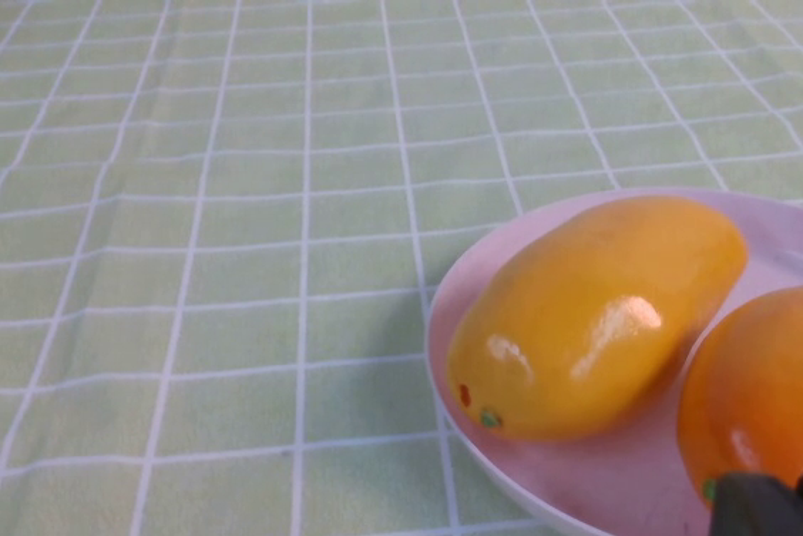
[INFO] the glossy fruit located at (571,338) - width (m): 0.059
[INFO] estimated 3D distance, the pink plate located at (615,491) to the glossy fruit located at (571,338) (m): 0.053
